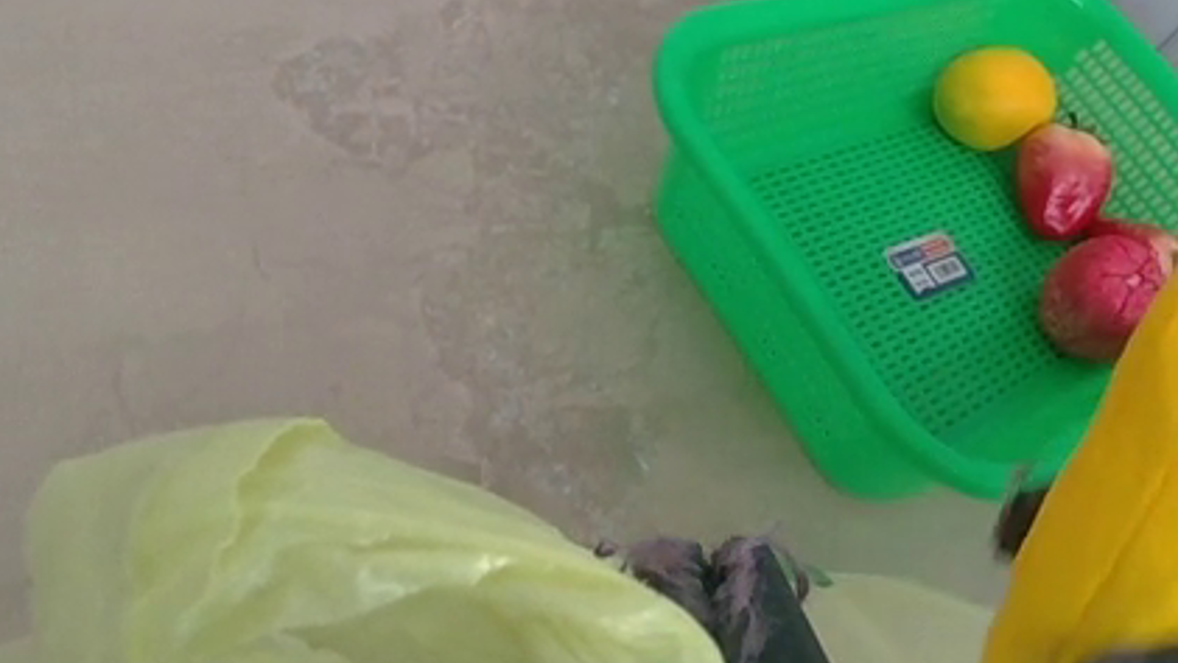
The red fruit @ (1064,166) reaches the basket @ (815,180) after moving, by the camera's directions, 15.6cm left, 1.0cm down and 3.7cm back.
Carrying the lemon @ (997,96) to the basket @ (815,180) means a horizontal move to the left in the frame.
